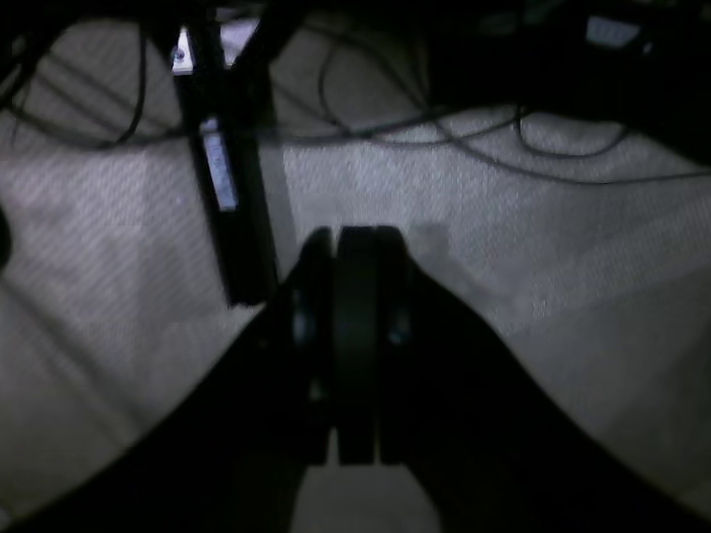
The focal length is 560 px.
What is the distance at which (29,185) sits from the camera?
0.192m

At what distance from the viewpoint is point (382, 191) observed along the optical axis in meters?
0.202

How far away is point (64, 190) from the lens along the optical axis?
19.2 centimetres

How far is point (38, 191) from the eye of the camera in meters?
0.193
